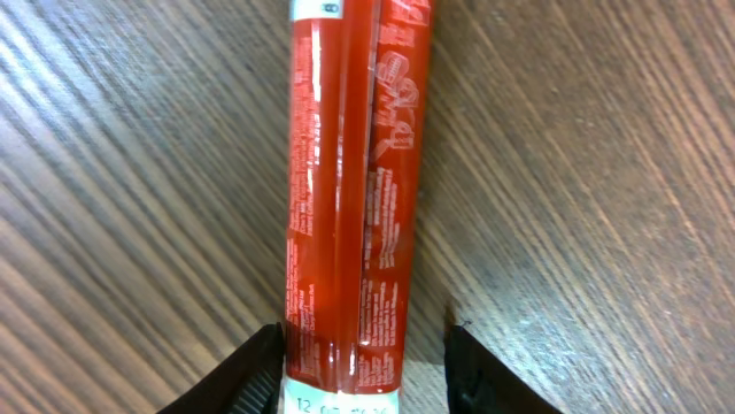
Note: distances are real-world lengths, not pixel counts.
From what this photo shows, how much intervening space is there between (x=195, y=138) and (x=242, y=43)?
0.025 m

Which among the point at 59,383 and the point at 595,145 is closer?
the point at 595,145

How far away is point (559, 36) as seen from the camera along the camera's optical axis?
8.0 cm

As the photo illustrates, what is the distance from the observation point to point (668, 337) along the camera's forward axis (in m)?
0.094

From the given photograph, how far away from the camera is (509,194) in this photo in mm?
88

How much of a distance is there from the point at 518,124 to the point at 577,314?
0.051 metres

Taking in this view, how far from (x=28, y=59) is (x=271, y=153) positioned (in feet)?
0.201

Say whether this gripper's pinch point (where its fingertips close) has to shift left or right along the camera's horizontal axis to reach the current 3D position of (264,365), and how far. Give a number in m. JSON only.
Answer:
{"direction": "left", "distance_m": 0.021}

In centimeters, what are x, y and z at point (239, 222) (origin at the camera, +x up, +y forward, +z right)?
(-0.4, 9.3, -3.1)

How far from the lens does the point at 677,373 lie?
0.314ft

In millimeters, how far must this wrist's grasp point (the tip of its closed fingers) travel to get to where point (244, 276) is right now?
35

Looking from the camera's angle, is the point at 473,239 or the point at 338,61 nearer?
the point at 338,61

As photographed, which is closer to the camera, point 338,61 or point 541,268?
point 338,61

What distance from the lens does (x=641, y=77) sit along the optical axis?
3.18 inches

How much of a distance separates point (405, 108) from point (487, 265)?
4.5 centimetres

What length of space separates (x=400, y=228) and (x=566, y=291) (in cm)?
4.8

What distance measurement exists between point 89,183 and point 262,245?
4.6 centimetres

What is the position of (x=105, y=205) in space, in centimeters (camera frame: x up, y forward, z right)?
(0.0, 9.4, -6.6)

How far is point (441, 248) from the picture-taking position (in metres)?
0.092

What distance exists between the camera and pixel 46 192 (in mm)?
94

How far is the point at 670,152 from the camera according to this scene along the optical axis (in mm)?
84

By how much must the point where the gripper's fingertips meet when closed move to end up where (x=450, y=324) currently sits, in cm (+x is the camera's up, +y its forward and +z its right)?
(0.4, 0.1, 2.3)

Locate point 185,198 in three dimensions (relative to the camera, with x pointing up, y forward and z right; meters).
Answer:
(0.002, 0.092, -0.044)

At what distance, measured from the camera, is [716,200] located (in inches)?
3.37
